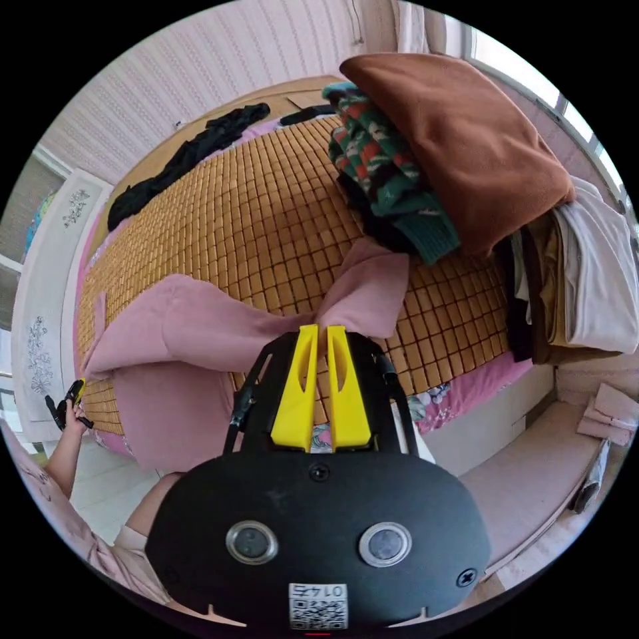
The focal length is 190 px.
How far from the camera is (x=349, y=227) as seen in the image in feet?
1.030

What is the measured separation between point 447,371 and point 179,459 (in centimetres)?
57.8

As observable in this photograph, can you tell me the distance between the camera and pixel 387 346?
0.914 feet

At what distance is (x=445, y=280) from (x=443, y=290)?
0.064 feet

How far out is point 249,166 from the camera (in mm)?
383

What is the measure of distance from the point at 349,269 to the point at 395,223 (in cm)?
10.5

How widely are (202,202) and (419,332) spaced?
0.601m

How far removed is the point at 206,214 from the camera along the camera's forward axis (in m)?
0.375

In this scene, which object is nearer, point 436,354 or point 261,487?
point 261,487

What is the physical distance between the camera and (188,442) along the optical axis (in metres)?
0.296

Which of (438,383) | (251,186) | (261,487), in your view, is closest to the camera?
(261,487)

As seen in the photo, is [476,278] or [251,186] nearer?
[476,278]

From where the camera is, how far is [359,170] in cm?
22.1

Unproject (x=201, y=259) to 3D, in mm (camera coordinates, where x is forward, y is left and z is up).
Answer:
(347, 262, 147)

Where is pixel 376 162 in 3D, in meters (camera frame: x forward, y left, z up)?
(0.181, -0.072, 0.211)

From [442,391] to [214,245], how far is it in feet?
1.722

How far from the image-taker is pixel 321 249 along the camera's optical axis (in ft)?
1.029

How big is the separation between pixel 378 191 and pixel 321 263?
0.148m

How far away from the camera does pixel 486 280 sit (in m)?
0.262

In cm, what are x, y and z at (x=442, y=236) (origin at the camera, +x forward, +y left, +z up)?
(22.6, -18.2, 13.4)

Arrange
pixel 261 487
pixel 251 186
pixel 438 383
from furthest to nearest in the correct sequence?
pixel 251 186
pixel 438 383
pixel 261 487

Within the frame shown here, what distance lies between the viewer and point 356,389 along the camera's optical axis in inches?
2.97

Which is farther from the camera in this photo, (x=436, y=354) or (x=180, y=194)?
(x=180, y=194)
